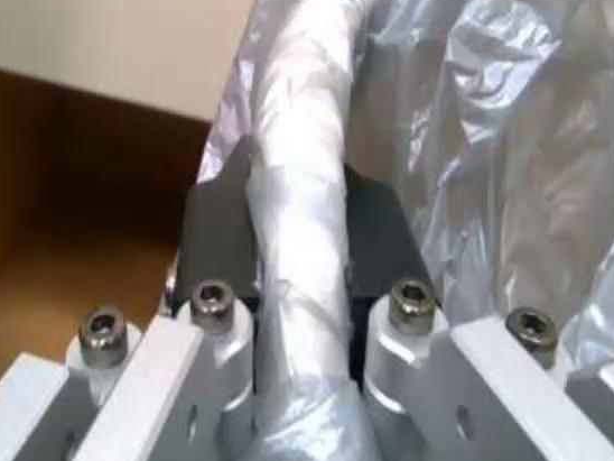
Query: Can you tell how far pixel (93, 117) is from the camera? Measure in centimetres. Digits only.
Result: 65.3
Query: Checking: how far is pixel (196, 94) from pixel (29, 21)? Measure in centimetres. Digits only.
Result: 11.3
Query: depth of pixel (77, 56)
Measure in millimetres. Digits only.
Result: 331
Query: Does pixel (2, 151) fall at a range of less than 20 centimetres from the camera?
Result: No.
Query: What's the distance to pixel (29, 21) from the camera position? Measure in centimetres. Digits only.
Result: 32.0
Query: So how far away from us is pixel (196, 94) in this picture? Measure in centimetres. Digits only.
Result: 34.5
